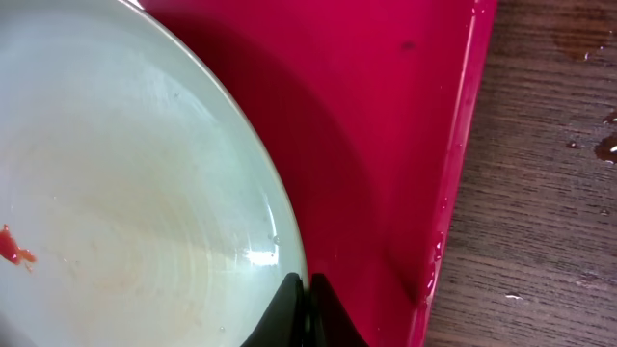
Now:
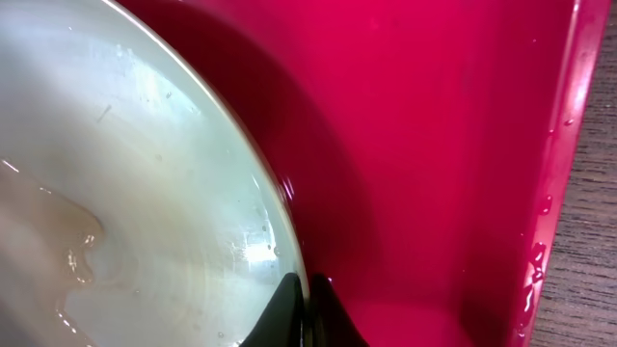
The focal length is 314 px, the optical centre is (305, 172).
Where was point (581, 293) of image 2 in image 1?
[474, 278]
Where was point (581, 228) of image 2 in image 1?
[475, 228]
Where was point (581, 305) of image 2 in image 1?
[474, 287]
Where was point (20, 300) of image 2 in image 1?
out of view
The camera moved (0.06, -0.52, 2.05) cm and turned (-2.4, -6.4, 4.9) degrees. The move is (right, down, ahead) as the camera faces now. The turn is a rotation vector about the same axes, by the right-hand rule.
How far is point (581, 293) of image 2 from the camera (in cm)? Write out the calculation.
Same point in image 1: (474, 278)
Lens distortion: small
With the camera's turn undone = (474, 278) rotated by (2.4, 6.4, -4.9) degrees = (528, 253)
Shift in x = 528 - 581 = -53 px
Pixels from centre = 528 - 305 = 223 px
Depth = (focal length * move right - pixels from centre * move ahead) / shift = (314 * 0.06 - 223 * 2.05) / (-53) = (18.84 - 457.15) / (-53) = -438.31 / (-53) = 8.3 cm
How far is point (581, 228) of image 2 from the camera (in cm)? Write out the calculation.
Same point in image 1: (475, 228)
Lens distortion: small
With the camera's turn undone = (475, 228) rotated by (2.4, 6.4, -4.9) degrees = (526, 201)
Shift in x = 526 - 581 = -55 px
Pixels from centre = 526 - 305 = 221 px
Depth = (focal length * move right - pixels from centre * move ahead) / shift = (314 * 0.06 - 221 * 2.05) / (-55) = (18.84 - 453.05) / (-55) = -434.21 / (-55) = 7.9 cm
